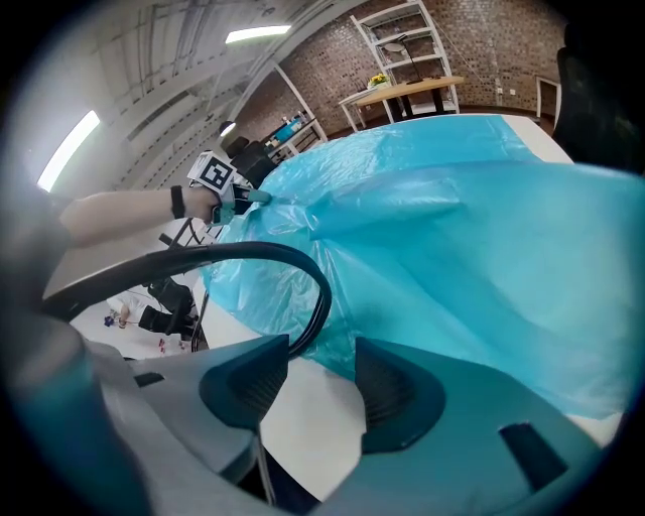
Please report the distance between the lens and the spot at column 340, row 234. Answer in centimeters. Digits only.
18.2
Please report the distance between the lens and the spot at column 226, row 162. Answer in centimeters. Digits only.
24.8
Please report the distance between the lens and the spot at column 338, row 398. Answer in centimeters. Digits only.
9.5
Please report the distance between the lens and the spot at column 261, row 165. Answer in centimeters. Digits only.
177.5
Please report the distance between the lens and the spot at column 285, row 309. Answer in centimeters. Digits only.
17.2
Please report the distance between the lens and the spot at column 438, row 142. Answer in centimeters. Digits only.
16.8
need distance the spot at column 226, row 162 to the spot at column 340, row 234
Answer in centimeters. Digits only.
28.7
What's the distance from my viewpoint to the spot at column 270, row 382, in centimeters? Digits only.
7.5
